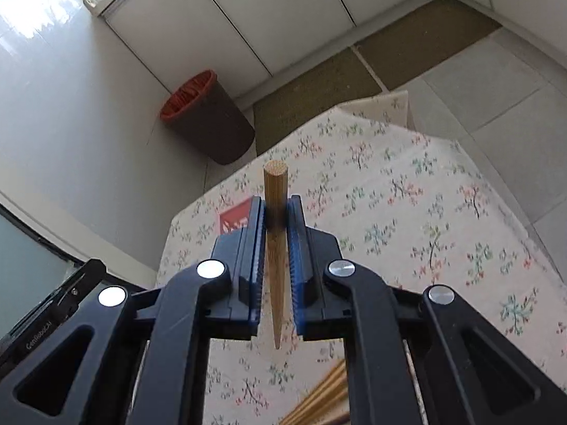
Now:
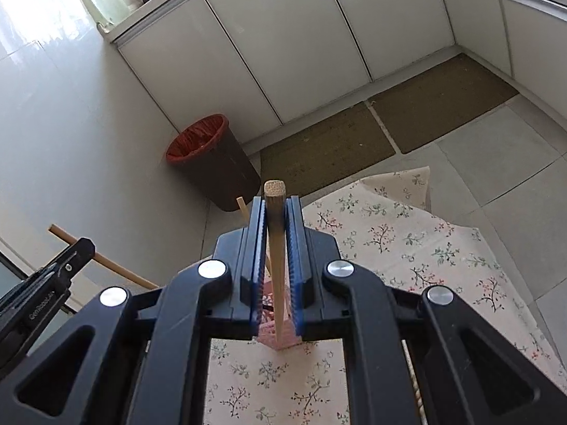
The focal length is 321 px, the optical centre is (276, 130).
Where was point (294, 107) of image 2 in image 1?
[281, 58]
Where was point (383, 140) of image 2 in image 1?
[370, 80]
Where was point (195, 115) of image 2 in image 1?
[185, 74]
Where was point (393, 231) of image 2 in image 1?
[370, 148]
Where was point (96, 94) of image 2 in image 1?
[88, 63]
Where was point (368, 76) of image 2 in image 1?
[351, 21]
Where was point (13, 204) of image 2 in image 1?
[14, 168]
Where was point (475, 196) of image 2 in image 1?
[462, 124]
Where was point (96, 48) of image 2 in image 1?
[85, 22]
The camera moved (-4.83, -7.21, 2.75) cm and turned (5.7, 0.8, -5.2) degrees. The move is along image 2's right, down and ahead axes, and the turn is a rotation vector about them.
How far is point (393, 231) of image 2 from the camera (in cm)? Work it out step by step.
Match in image 1: (370, 148)
Lens distortion: too large to triangulate
Estimated depth ≈ 49.3 cm
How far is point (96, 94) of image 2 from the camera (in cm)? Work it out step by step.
Match in image 1: (88, 63)
Lens distortion: too large to triangulate
Estimated depth ≈ 90.2 cm
